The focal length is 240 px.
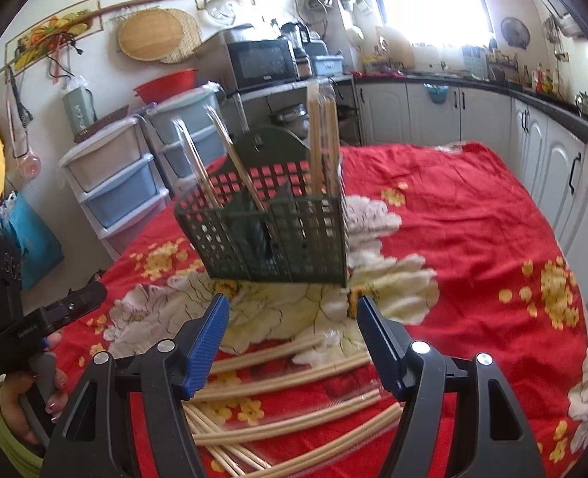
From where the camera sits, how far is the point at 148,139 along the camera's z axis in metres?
0.761

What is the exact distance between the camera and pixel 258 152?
0.250 metres

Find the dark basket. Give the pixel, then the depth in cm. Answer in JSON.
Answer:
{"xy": [272, 233], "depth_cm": 22.5}

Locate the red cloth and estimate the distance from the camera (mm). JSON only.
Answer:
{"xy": [470, 233], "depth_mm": 240}

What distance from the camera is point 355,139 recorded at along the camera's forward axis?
1879 mm

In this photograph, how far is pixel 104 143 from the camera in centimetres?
58.4

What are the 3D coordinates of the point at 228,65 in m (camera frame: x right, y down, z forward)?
(-0.295, -0.787, 0.847)

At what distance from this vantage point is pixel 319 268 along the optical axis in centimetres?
23.9

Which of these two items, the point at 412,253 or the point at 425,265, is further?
the point at 412,253

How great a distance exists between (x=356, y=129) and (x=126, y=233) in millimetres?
1823

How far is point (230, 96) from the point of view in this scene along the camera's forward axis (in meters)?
0.932

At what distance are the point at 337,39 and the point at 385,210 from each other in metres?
2.172

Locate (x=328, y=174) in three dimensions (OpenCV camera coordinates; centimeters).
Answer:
(3.4, -6.5, 23.2)

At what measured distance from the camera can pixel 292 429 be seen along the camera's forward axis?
137 millimetres

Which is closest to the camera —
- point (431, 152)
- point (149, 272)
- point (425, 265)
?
point (425, 265)

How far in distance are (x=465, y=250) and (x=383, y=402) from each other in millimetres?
189

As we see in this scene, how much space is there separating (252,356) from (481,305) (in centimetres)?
22.6

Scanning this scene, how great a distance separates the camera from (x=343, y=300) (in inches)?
8.64

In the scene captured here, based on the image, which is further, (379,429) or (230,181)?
(230,181)
